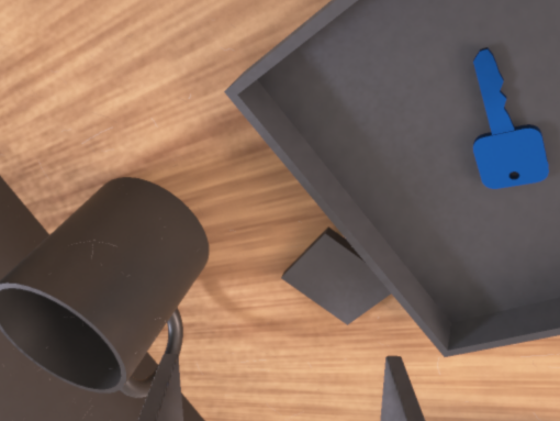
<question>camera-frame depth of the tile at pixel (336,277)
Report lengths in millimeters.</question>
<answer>About 276 millimetres</answer>
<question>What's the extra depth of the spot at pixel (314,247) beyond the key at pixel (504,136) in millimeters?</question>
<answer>About 72 millimetres</answer>
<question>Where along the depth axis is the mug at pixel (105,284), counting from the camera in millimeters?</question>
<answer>About 240 millimetres</answer>
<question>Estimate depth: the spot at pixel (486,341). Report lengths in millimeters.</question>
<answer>About 244 millimetres</answer>
